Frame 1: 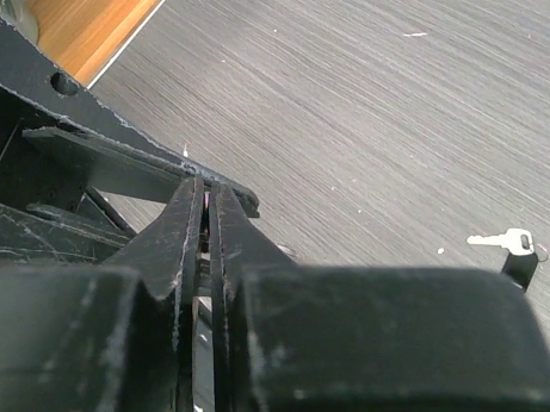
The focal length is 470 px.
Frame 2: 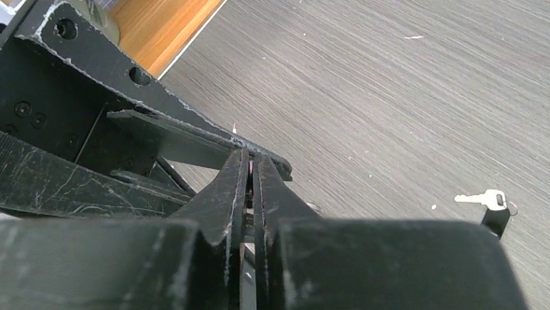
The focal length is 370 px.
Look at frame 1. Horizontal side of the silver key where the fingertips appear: left
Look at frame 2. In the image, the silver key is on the right.
